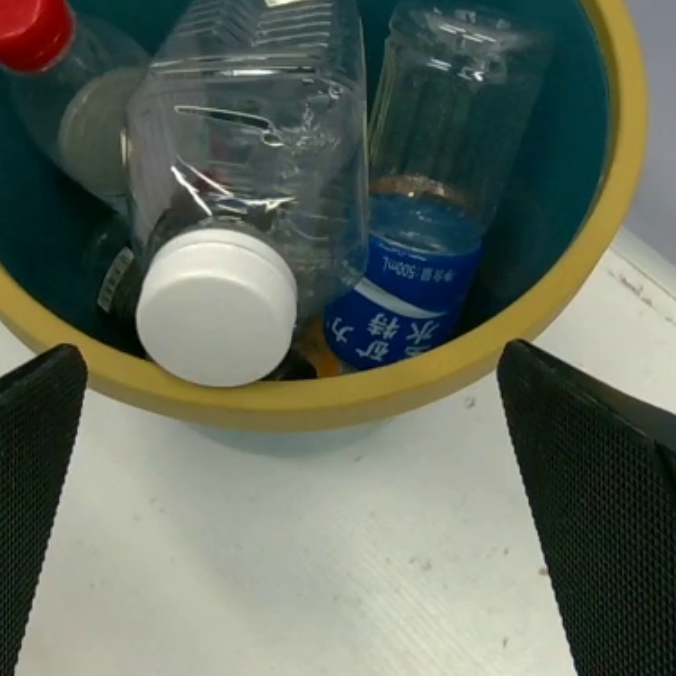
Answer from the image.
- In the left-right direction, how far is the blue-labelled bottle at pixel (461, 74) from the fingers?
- 6.3 centimeters to the right
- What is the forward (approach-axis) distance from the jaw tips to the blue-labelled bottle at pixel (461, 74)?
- around 14.1 centimeters
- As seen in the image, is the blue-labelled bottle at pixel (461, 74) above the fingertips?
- yes
